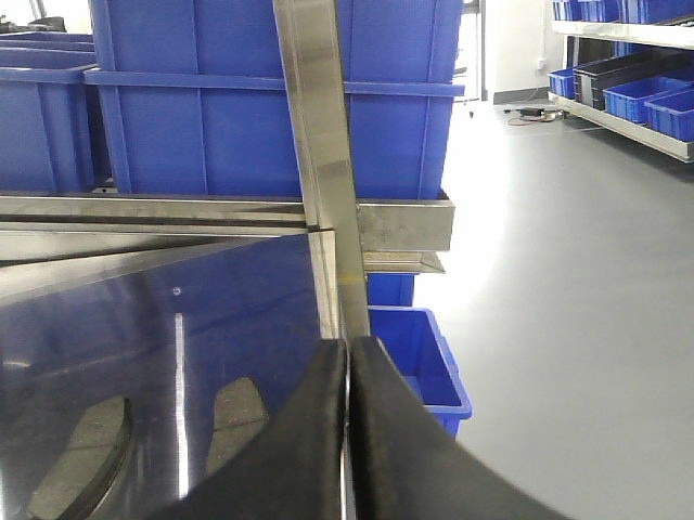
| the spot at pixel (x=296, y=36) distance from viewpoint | 0.58 m |
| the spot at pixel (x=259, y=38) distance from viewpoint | 0.66 m |
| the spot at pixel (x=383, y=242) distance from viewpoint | 0.76 m |
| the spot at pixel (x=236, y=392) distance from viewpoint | 0.37 m |
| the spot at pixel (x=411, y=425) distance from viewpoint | 0.08 m |
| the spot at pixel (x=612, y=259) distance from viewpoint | 2.73 m |
